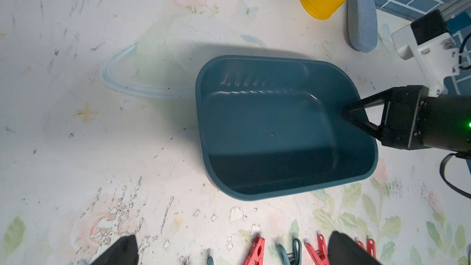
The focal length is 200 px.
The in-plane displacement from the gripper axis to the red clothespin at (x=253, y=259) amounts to 1.1 inches to the right and 7.2 inches down.
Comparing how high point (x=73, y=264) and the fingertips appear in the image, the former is lower.
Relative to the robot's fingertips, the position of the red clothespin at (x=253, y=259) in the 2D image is lower.
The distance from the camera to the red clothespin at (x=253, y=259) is 10.5 inches.
